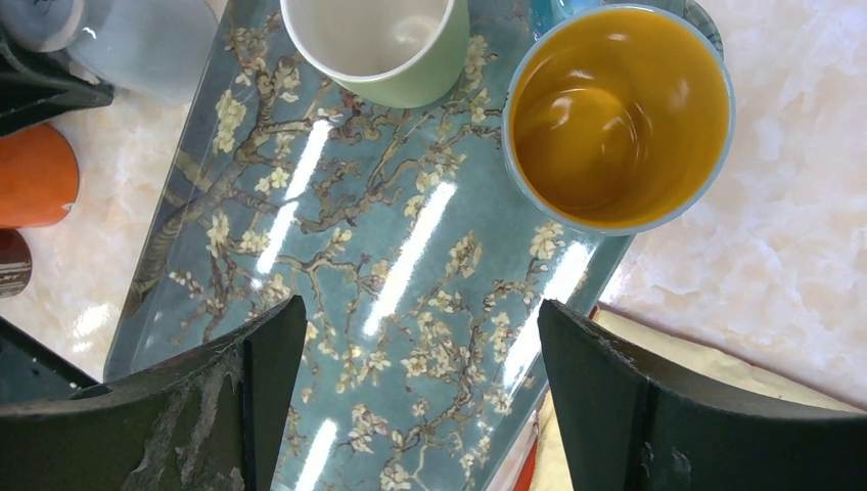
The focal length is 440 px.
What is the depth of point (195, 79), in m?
0.317
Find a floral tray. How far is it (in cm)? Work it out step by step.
Pixel: (345, 202)
Edge pixels: (172, 167), (588, 311)
Span in pixels = √((588 - 172)² + (311 - 167)²) = 440 px
True span ≈ 31.1 cm
Distance = focal length × true span / span in pixels = 440 × 31.1 / 440 = 31.1 cm
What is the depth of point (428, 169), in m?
0.297
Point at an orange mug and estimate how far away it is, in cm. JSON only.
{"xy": [37, 158], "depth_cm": 33.5}
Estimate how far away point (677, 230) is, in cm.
27.7
